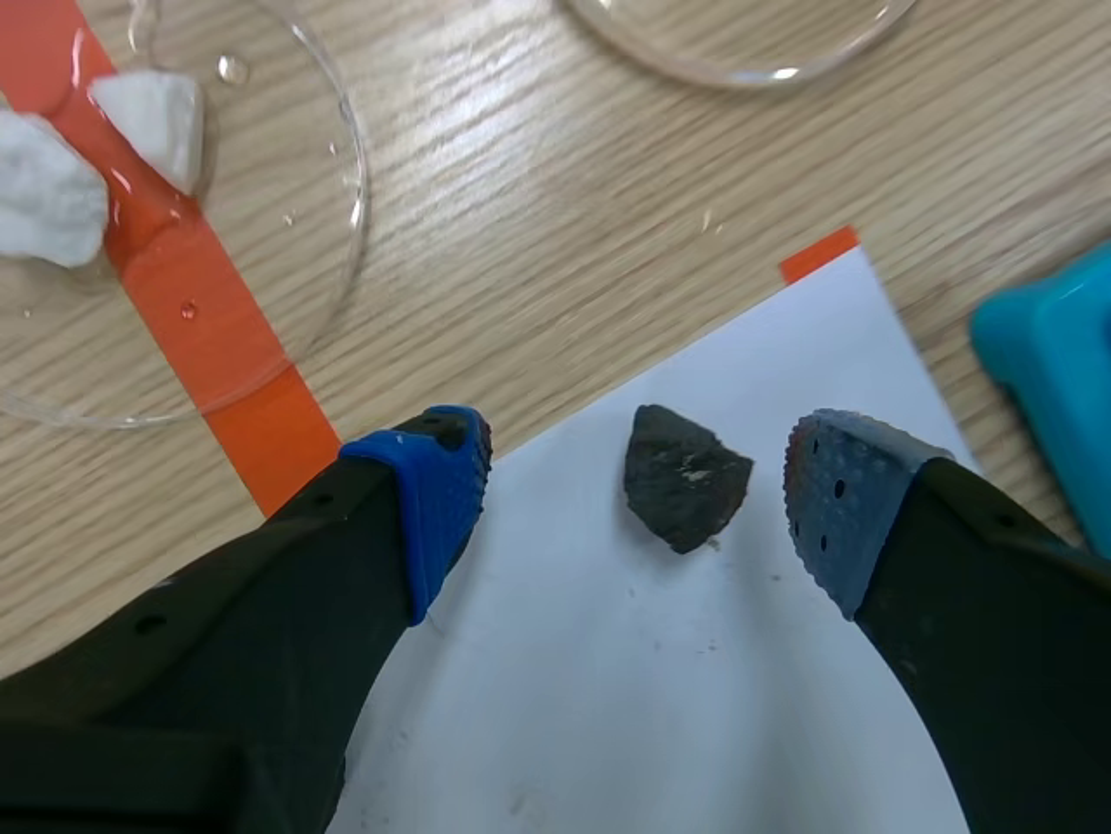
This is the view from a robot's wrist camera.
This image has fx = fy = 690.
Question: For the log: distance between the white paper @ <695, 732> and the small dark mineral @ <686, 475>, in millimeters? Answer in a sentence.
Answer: The segment joining the white paper @ <695, 732> and the small dark mineral @ <686, 475> has a length of 58 mm.

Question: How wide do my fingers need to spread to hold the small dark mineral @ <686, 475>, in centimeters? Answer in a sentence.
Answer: To fit around the small dark mineral @ <686, 475>, the fingers should spread 2.5 cm.

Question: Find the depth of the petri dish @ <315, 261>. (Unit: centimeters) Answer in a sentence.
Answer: The petri dish @ <315, 261> has a depth from the camera of 13.5 cm.

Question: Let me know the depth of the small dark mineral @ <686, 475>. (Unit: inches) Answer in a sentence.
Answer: The distance from the camera to the small dark mineral @ <686, 475> is 5.0 in.

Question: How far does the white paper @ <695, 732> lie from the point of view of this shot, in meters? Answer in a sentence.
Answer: In this image, the depth of the white paper @ <695, 732> is roughly 0.144 m.

